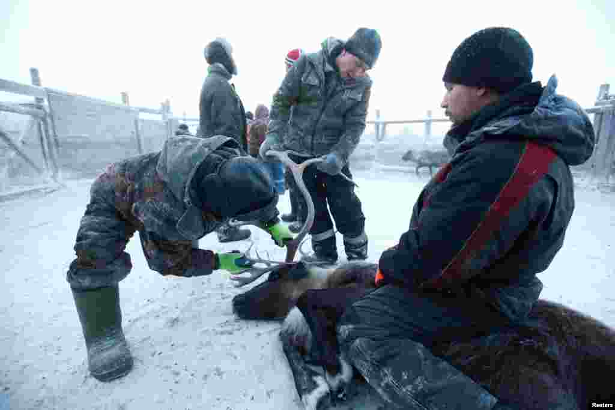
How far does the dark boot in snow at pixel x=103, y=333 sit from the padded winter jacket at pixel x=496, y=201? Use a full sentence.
The distance of the padded winter jacket at pixel x=496, y=201 from the dark boot in snow at pixel x=103, y=333 is about 1.45 m.
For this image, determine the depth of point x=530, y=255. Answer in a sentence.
The distance between the camera and point x=530, y=255 comes out to 1.07 m.
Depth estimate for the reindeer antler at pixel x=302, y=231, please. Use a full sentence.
Along the camera's viewing axis, the reindeer antler at pixel x=302, y=231 is 1.84 m out.
